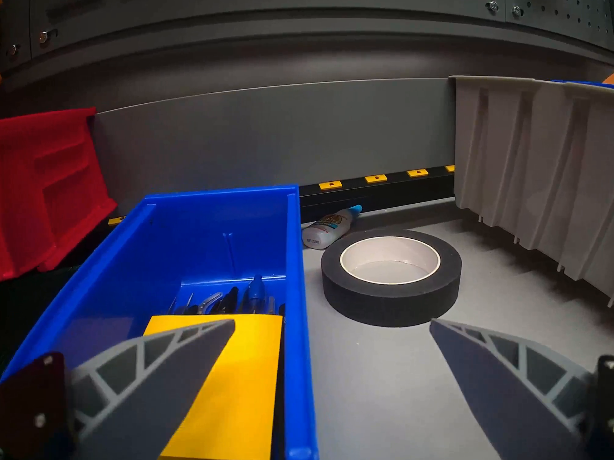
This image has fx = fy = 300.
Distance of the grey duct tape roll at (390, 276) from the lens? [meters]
0.225
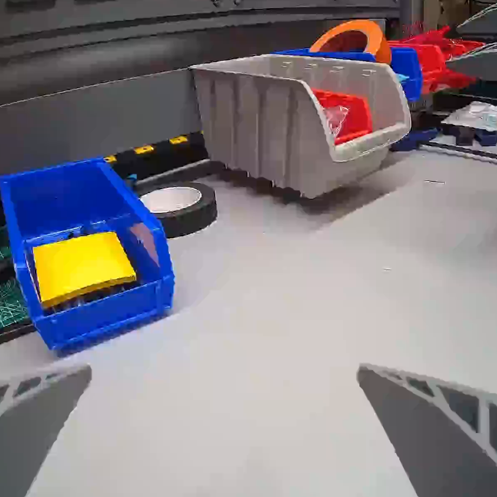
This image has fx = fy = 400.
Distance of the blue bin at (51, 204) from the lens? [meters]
0.404
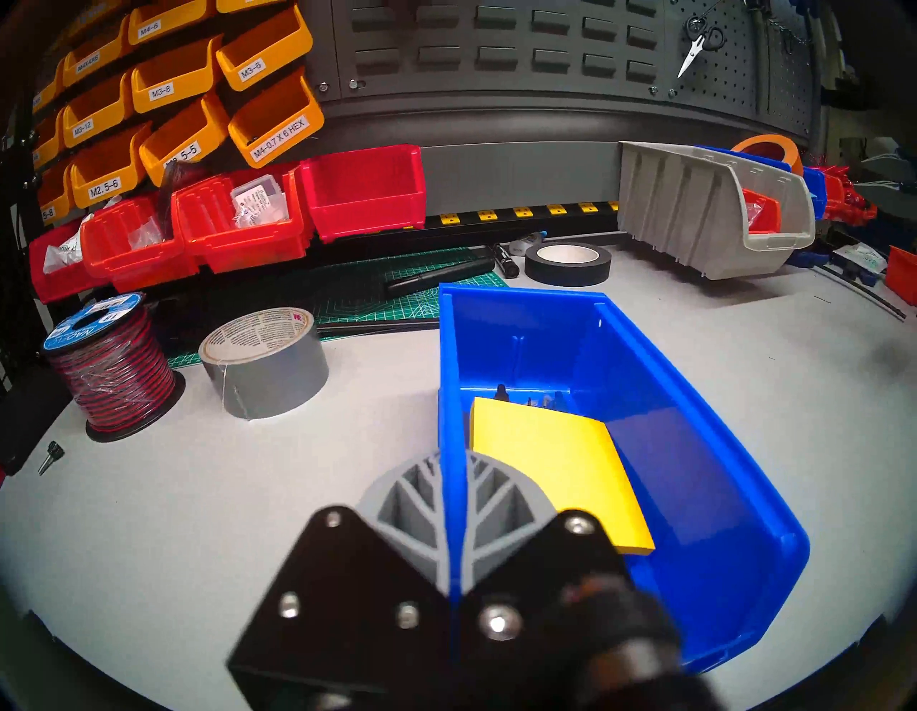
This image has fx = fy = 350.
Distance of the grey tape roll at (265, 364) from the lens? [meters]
0.227
